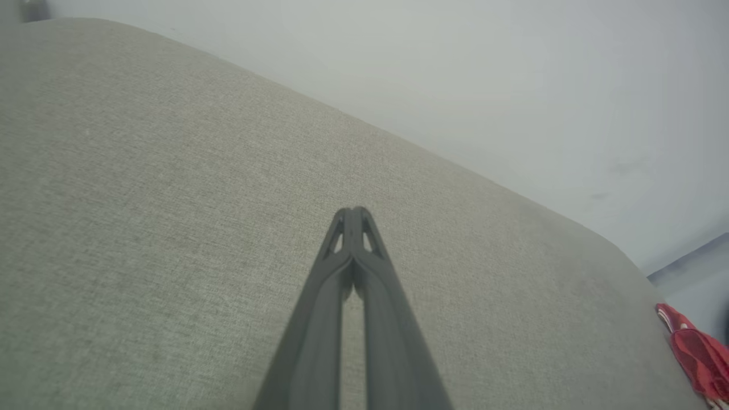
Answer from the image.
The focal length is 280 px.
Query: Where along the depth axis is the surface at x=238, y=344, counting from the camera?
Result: 15.6 centimetres
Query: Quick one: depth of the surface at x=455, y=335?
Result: 22.2 centimetres
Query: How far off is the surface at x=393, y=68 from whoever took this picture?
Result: 59.1 centimetres
